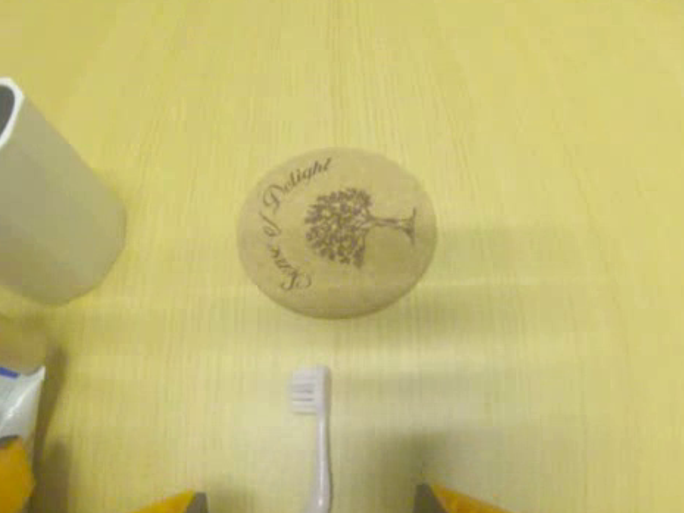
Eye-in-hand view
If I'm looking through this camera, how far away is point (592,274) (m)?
0.21 metres
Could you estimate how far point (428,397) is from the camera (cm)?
19 centimetres
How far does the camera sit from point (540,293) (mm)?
204 millimetres
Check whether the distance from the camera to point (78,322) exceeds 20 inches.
No
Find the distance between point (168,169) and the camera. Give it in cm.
24 centimetres
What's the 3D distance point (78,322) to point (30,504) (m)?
0.11 metres
